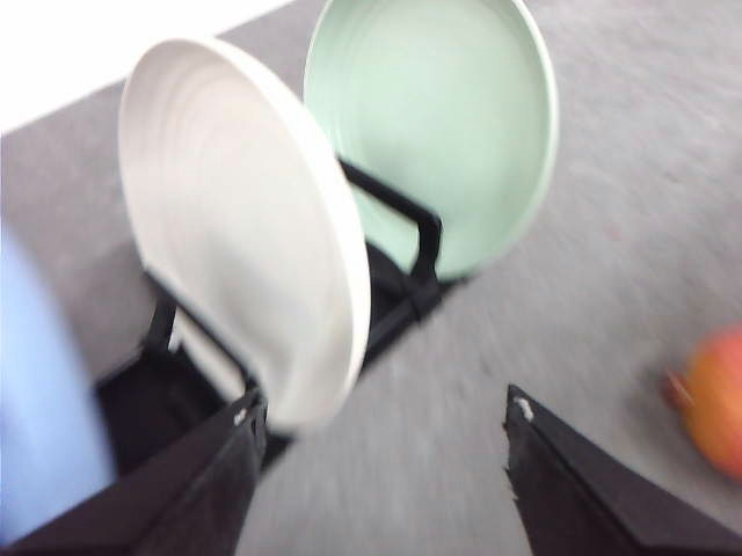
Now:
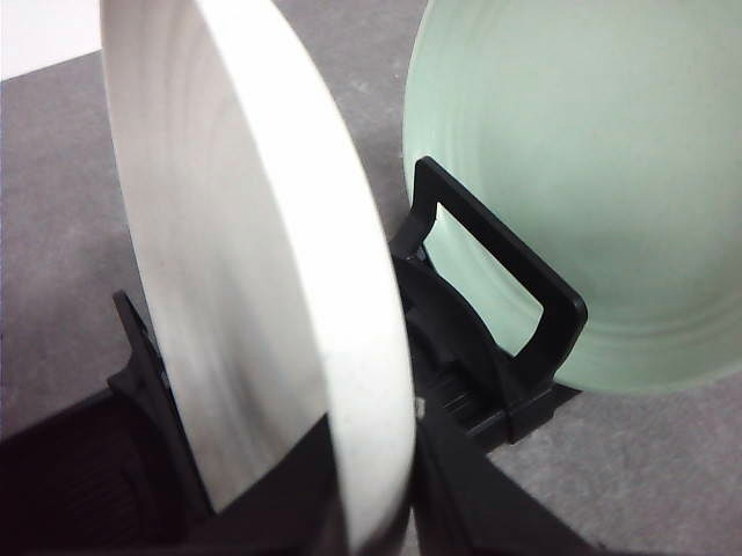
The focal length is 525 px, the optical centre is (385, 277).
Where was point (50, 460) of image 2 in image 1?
[103, 407]
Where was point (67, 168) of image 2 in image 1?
[35, 217]
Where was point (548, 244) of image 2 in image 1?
[418, 196]
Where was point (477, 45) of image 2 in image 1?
[345, 76]
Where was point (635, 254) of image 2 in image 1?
[467, 187]
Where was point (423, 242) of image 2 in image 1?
hidden
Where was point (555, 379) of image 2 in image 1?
[438, 278]
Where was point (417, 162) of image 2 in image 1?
hidden
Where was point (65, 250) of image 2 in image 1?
[57, 276]
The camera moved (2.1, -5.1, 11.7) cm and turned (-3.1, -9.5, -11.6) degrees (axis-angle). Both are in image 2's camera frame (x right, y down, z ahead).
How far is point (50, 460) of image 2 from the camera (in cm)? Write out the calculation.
Same point in image 1: (103, 407)
Lens distortion: small
With the camera's turn undone = (103, 407) rotated by (3.1, 9.5, 11.6) degrees = (193, 323)
Shift in x = 193 − 50 = 143 px
Pixels from centre = 193 − 385 = -192 px
Depth = (focal length × move right − pixels from centre × move ahead) / shift = (525 × 2.1 − (-192) × 11.7) / 143 = (1102.5 − (-2246.4)) / 143 = 3348.9 / 143 = 23.4 cm
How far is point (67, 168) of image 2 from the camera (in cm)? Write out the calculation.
Same point in image 1: (35, 217)
Lens distortion: small
With the camera's turn undone = (35, 217) rotated by (3.1, 9.5, 11.6) degrees = (166, 139)
Shift in x = 166 − 67 = 99 px
Pixels from centre = 166 − 385 = -219 px
Depth = (focal length × move right − pixels from centre × move ahead) / shift = (525 × 2.1 − (-219) × 11.7) / 99 = (1102.5 − (-2562.3)) / 99 = 3664.8 / 99 = 37.0 cm
